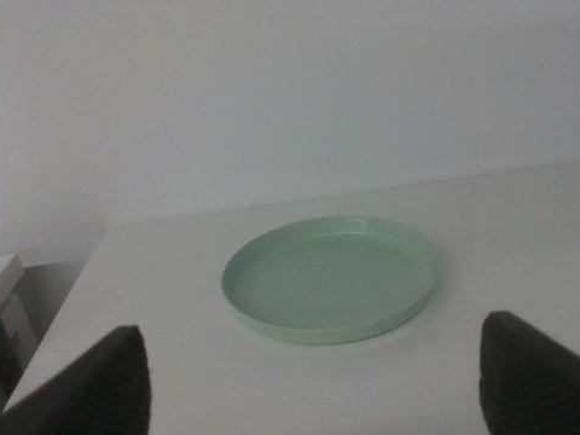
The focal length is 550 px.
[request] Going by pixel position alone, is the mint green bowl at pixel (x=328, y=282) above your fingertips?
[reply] yes
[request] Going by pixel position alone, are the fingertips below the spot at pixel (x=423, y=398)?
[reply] no
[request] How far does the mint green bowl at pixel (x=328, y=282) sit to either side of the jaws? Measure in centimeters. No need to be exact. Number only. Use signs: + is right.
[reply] +2
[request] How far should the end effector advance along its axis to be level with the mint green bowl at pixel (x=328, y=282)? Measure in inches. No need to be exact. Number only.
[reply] 12
